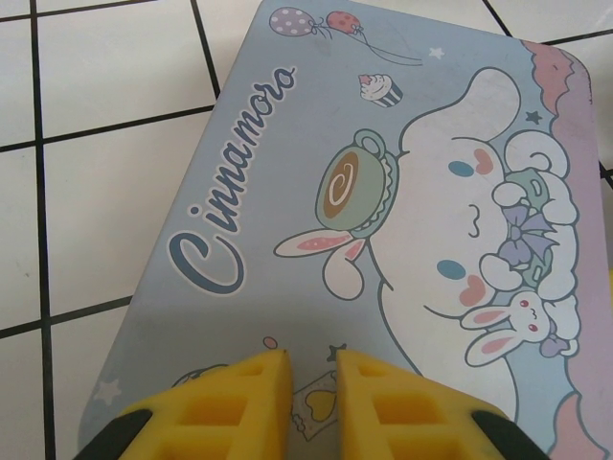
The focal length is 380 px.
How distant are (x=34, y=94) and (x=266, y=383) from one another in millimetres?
220

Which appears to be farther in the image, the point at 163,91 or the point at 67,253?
the point at 163,91

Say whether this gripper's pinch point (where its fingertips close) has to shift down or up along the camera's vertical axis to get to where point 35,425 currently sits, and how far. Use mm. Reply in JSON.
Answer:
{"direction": "down", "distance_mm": 42}

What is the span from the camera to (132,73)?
8.46 inches

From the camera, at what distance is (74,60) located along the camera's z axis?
216mm

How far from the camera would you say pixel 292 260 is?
0.328 feet

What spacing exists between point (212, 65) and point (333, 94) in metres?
0.127

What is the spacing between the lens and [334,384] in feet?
0.291

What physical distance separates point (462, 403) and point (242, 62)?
11.8 cm

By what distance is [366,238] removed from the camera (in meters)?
0.103

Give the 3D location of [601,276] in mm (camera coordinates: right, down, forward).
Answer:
(80, 12, 101)

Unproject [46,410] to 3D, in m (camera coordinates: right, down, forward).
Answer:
(-0.103, 0.071, 0.149)

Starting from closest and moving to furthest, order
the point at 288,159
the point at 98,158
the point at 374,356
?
1. the point at 374,356
2. the point at 288,159
3. the point at 98,158

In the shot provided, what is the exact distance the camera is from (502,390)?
8.9 centimetres

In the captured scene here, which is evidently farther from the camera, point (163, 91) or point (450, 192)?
point (163, 91)

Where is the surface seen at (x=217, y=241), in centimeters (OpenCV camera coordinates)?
(-2.3, 0.2, 10.2)

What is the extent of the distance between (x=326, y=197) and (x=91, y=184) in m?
0.139

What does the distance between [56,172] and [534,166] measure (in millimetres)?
210

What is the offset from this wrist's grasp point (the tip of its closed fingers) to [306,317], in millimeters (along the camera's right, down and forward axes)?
(-1, -13, 0)

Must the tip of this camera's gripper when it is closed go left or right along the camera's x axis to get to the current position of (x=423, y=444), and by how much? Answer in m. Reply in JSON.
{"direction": "right", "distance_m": 0.017}

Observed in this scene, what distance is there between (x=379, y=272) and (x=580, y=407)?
5.5 cm

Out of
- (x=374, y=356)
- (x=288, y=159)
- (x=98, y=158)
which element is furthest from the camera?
(x=98, y=158)

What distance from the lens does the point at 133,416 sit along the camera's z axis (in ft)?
0.207

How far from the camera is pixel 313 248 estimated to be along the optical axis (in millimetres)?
101

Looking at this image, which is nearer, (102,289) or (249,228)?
(249,228)

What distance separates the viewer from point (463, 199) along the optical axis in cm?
11.0

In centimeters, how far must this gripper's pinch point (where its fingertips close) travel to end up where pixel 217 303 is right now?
2.8
